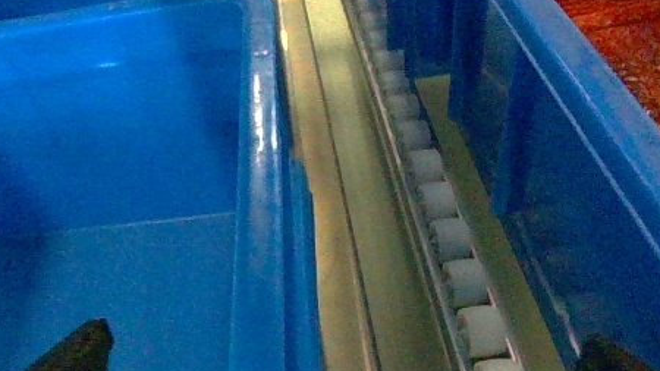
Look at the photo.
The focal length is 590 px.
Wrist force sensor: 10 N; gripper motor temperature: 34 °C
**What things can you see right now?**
I can see blue plastic bins, a row of white rollers in a rail, metal strips, something reddish in a corner, and dark shapes at the bottom edge.

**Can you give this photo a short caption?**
A strip of small rollers runs through the gap between two plastic bins.

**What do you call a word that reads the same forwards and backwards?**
A word that reads the same in both directions is called a palindrome.

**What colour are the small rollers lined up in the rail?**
White or off-white

**Tell me if the roller wheels at x=462, y=279 is wider than 5.1 cm. (yes/no)**
no

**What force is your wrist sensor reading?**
My wrist force sensor is reading 10 N.

